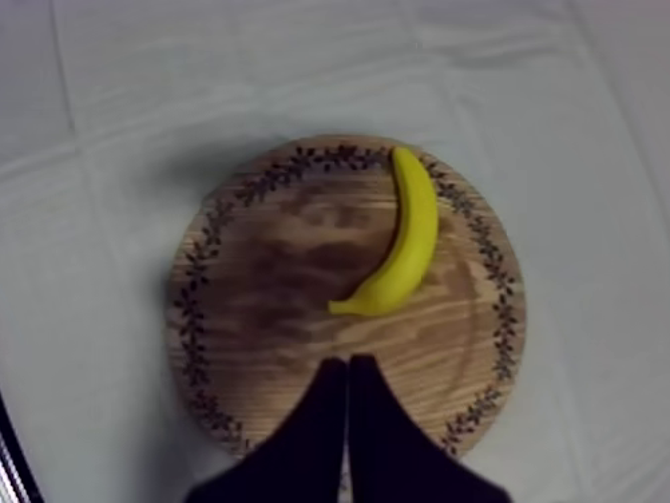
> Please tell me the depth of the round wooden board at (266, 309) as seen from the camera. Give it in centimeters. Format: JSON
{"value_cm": 41.9}
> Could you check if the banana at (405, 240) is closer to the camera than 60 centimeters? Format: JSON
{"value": true}
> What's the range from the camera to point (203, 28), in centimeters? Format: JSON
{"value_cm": 43.6}
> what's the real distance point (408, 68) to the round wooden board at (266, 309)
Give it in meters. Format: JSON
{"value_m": 0.256}
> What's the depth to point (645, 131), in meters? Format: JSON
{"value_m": 0.507}
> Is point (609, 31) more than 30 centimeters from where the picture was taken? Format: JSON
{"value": true}
